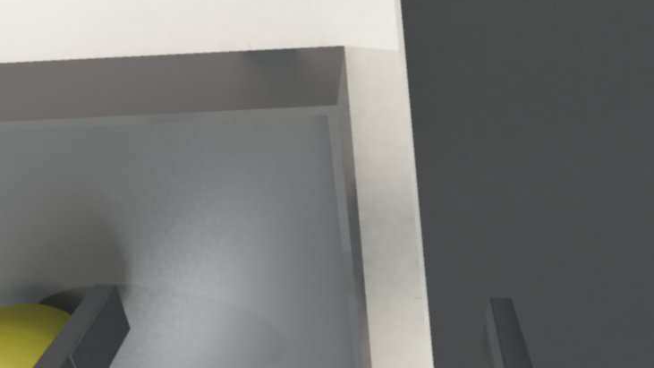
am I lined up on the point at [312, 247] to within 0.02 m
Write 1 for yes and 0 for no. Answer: 0
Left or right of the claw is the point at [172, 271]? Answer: Left.
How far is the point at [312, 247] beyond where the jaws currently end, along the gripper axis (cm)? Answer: 6.3 cm along the approach axis.
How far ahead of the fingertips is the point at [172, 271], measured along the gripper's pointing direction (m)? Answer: About 0.061 m.
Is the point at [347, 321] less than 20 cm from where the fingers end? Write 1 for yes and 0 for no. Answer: 1
